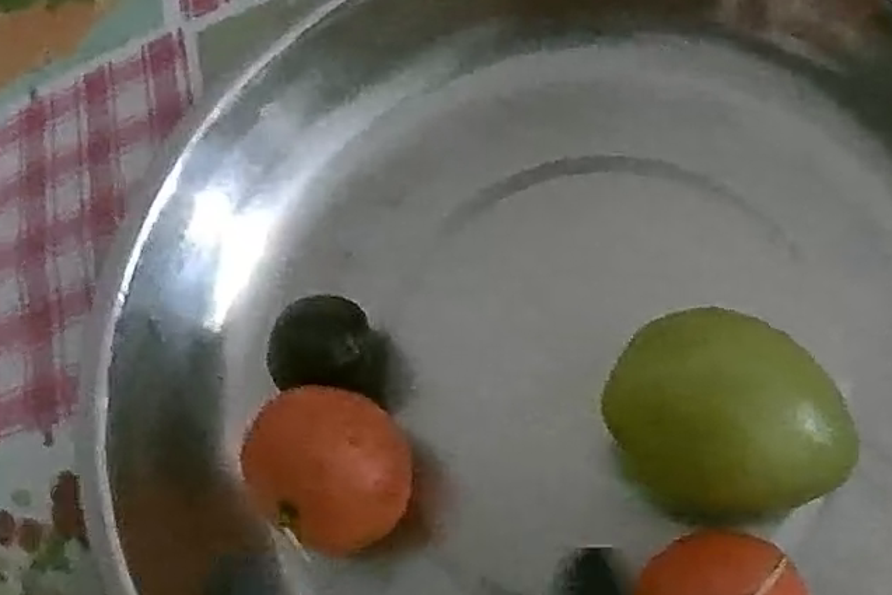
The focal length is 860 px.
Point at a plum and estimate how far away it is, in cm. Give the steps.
Position in the image: (324, 343)
Edge pixels: (270, 336), (392, 357)
Size in the image = √((392 - 270)² + (357 - 336)²) = 124 px
Real size ≈ 2.8 cm
Distance = focal length · real size / size in the image = 860 · 2.8 / 124 = 19.4 cm
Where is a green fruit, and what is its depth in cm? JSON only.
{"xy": [727, 416], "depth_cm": 14.8}
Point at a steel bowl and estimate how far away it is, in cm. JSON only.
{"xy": [692, 7], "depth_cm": 19.8}
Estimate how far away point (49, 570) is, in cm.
21.3
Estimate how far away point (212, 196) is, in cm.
20.9
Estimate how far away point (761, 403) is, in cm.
14.6
